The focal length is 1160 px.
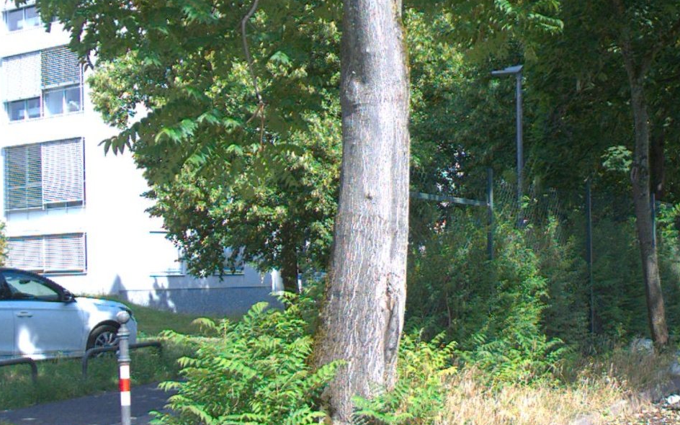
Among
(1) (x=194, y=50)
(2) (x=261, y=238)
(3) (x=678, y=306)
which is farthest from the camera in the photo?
(2) (x=261, y=238)

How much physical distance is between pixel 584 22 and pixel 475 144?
400 inches

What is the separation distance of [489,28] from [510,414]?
3313mm

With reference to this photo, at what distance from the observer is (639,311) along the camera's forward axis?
15045mm

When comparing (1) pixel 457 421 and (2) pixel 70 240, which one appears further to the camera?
(2) pixel 70 240

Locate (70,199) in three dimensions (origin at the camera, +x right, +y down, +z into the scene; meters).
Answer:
(-9.26, -0.40, 40.81)

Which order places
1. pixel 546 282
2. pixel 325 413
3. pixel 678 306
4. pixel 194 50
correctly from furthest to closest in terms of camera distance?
1. pixel 678 306
2. pixel 546 282
3. pixel 194 50
4. pixel 325 413

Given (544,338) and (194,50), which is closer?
(194,50)

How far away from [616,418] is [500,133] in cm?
1298

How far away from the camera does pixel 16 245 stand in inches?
1681

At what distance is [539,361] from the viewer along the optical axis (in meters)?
10.3

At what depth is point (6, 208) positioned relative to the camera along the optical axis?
142 ft

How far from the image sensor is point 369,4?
7823mm

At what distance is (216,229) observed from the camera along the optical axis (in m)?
24.3

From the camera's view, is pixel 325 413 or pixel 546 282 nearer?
pixel 325 413

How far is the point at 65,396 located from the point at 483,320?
5.13 meters

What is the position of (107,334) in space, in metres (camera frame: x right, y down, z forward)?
(-3.38, 1.70, 17.11)

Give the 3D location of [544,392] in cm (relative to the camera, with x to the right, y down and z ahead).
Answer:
(172, 145, 969)

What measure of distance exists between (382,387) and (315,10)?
155 inches

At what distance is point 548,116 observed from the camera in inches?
685

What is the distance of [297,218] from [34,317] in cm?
768

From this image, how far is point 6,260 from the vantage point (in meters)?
38.5

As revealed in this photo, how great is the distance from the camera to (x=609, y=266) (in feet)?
47.5
